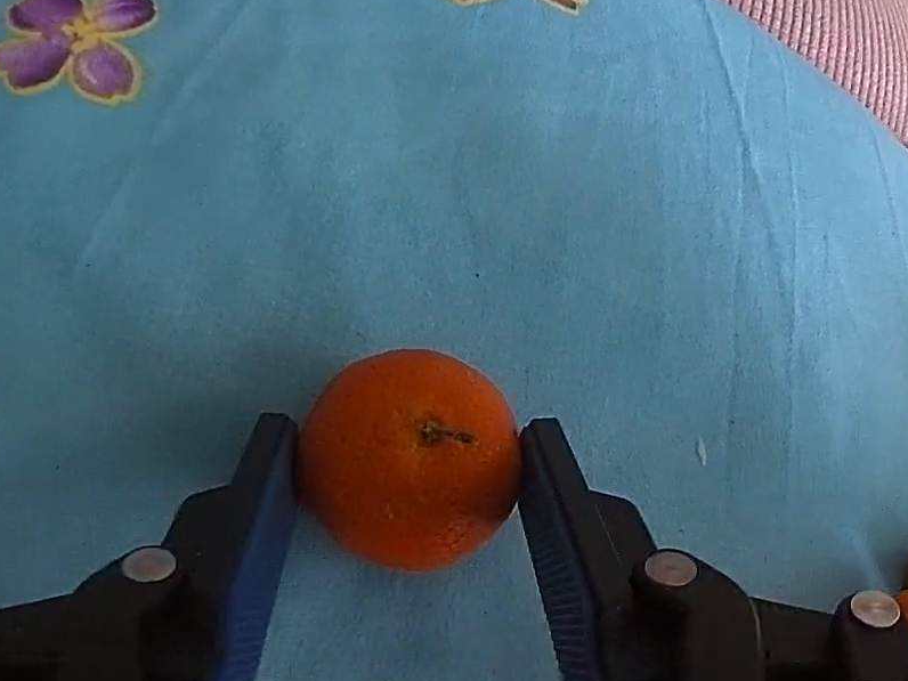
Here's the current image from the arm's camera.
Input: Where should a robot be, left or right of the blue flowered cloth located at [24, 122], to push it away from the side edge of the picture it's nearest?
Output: left
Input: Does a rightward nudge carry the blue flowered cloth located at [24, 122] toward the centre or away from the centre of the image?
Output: toward the centre
